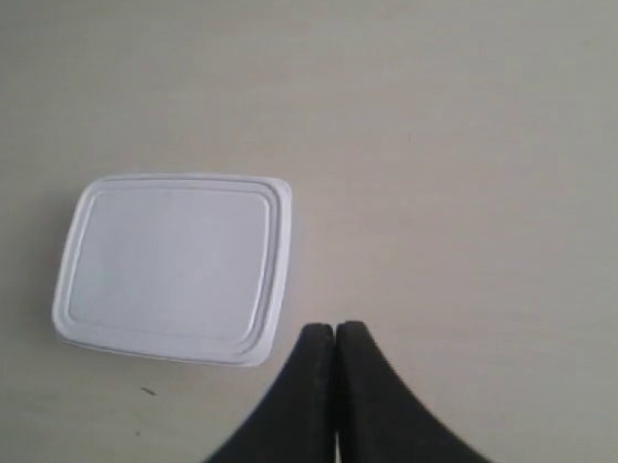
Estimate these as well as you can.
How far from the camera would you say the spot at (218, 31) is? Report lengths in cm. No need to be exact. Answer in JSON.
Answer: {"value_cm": 54}
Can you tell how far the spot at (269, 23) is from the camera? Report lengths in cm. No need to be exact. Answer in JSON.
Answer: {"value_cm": 52}
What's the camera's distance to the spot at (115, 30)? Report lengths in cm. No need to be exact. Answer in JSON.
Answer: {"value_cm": 59}
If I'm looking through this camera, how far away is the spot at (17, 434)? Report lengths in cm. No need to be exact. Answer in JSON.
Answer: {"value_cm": 49}
